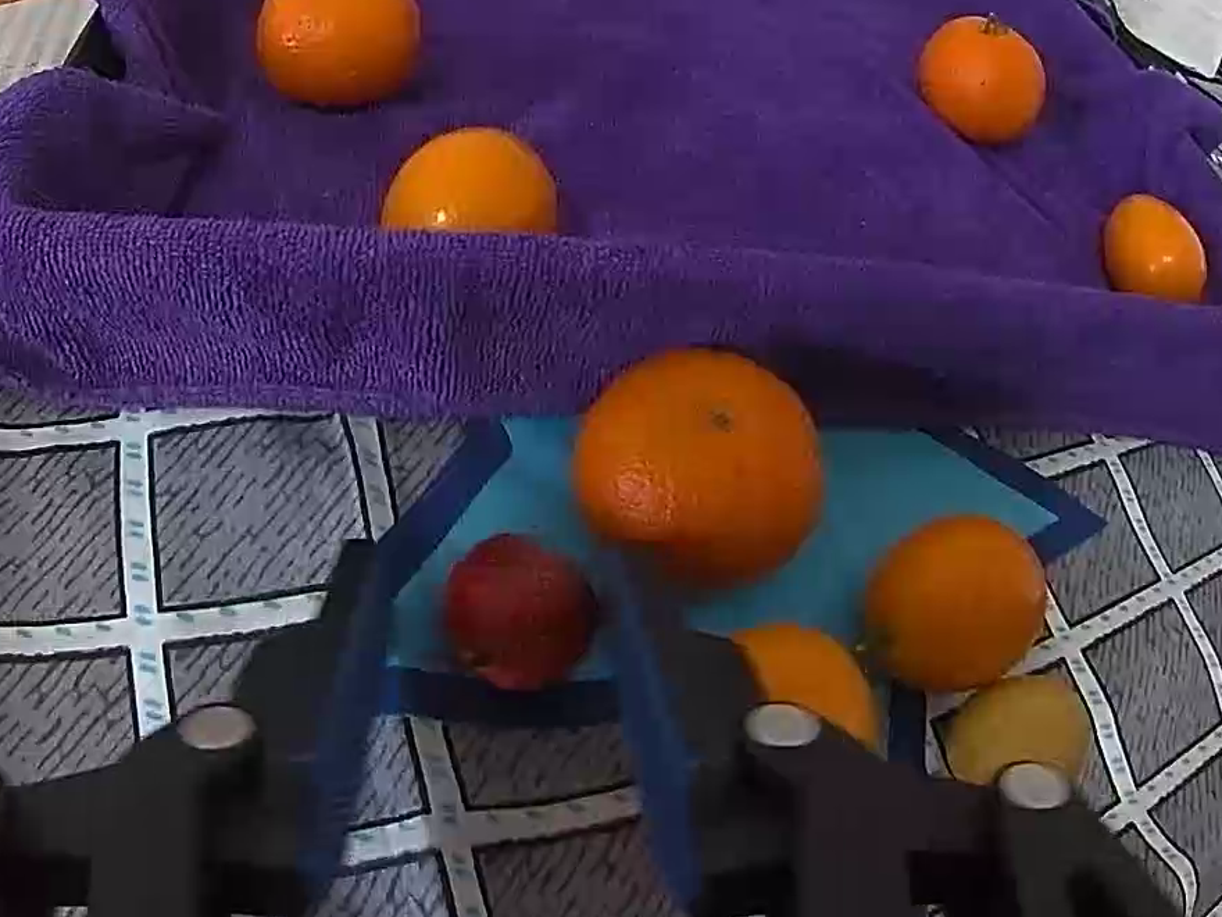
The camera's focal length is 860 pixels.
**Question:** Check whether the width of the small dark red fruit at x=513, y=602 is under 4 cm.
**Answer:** Yes

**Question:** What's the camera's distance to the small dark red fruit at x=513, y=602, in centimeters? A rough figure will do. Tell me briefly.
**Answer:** 12 cm, roughly.

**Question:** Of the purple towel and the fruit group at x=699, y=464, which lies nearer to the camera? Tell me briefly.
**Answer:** I'd say the fruit group.

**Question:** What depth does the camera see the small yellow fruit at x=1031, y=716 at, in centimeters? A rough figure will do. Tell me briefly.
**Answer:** Its depth is about 11 cm.

